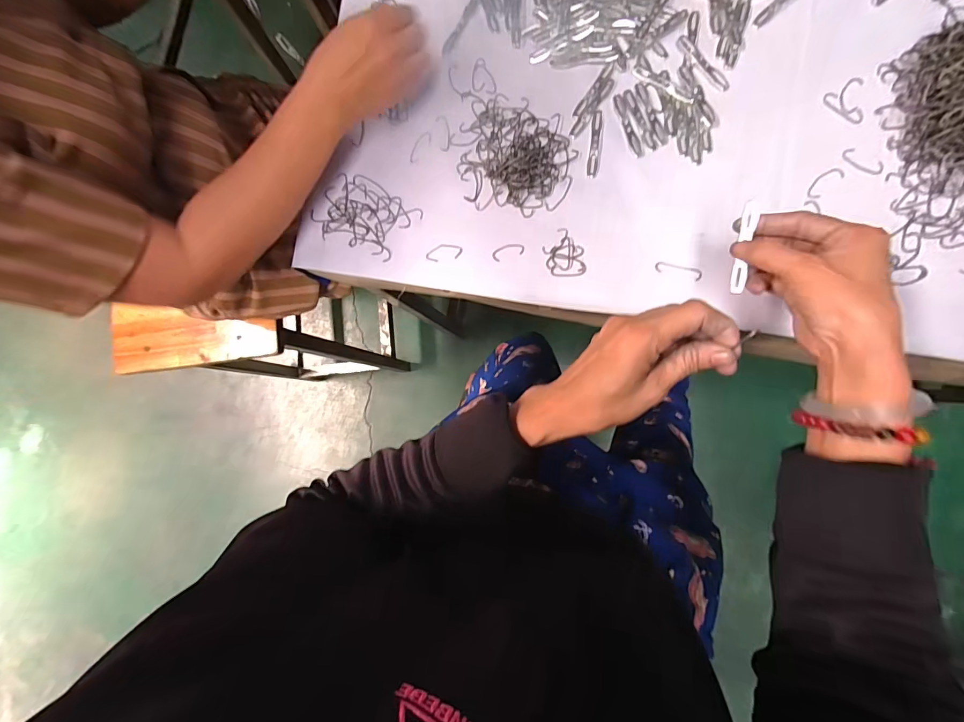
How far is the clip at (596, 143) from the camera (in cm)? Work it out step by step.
Edge pixels: (598, 109), (592, 177)
Actual span ≈ 7.0 cm
Apparent span = sqrt((598 - 592)^2 + (177 - 109)^2) = 68 px
Focal length ≈ 420 px
Depth = focal length * actual span / apparent span = 420 * 7.0 / 68 = 43.2 cm
